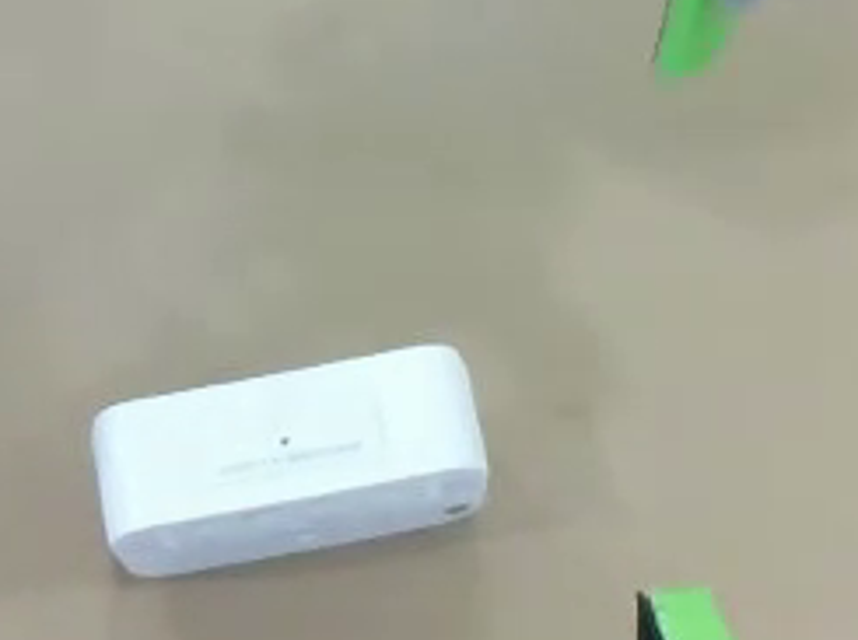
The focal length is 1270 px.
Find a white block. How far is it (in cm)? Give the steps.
Pixel: (295, 456)
Edge pixels: (101, 499), (482, 426)
Size in the image = √((482 − 101)² + (499 − 426)²) = 388 px
Physical size ≈ 13.3 cm
Distance = focal length × physical size / size in the image = 1270 × 13.3 / 388 = 43.5 cm
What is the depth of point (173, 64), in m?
0.602
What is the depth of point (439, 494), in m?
0.443
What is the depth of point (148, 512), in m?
0.423
